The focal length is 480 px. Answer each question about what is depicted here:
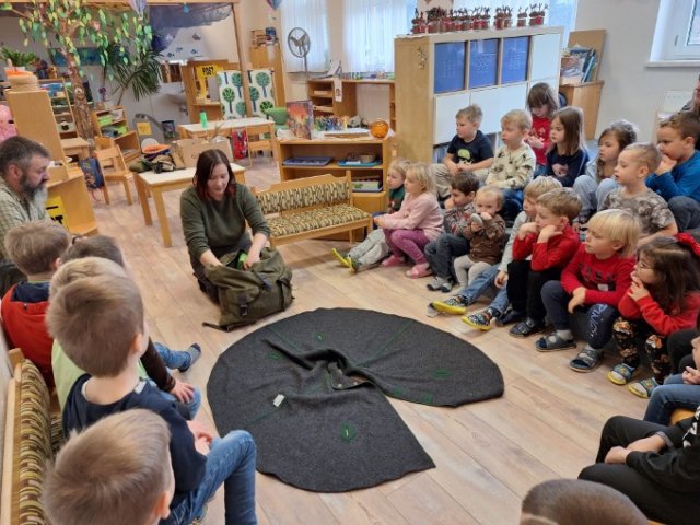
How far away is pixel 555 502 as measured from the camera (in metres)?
0.82

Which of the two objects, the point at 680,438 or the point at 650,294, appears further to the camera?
the point at 650,294

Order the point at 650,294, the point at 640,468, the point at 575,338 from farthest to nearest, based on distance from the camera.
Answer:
the point at 575,338 > the point at 650,294 > the point at 640,468

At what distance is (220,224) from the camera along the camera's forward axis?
3289 mm

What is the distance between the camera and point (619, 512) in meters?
0.78

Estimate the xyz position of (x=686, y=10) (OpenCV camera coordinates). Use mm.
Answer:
(3232, -2423, 4633)

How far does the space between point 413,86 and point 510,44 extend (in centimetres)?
107

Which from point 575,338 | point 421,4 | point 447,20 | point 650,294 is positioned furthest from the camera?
point 421,4

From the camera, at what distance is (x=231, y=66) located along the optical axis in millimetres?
8055

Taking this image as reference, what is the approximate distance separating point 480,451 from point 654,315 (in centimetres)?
96

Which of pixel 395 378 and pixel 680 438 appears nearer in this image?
pixel 680 438

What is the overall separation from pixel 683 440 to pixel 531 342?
1338mm

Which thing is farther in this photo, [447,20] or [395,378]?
[447,20]

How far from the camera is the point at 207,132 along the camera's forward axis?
614 centimetres

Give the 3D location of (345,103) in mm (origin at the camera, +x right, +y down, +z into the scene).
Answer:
(-77, -2479, 7512)

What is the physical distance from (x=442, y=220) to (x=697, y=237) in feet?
5.37

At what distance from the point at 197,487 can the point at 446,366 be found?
1541 millimetres

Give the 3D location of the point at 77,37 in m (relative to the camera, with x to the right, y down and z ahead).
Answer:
(-3.98, -3.28, 7.04)

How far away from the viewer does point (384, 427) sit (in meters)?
2.15

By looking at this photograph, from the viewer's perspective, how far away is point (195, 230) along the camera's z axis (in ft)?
10.4

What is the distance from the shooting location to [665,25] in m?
4.76

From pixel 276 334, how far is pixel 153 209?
345 centimetres

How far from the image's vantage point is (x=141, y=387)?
1.24m
